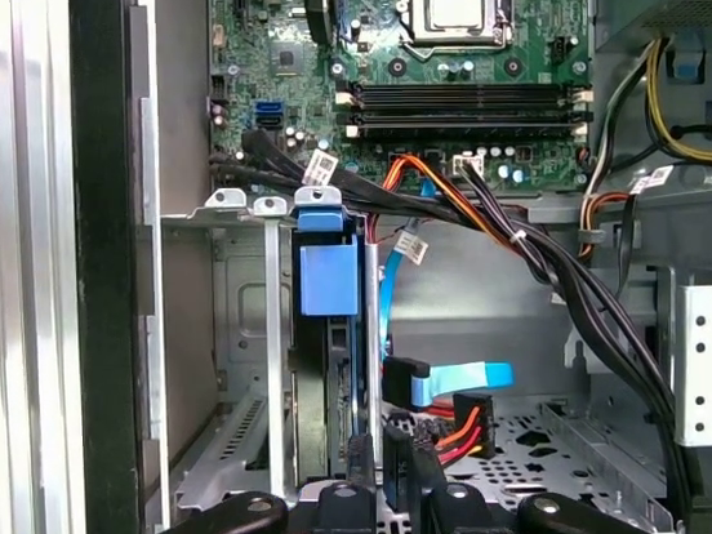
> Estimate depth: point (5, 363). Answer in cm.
35.2 centimetres.
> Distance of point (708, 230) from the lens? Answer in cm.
22.0 centimetres.
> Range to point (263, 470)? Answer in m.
0.230 metres.
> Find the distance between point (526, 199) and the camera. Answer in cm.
34.1 centimetres.
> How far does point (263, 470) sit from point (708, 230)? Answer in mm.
224 millimetres.
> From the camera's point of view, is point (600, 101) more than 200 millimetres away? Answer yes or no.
Yes.
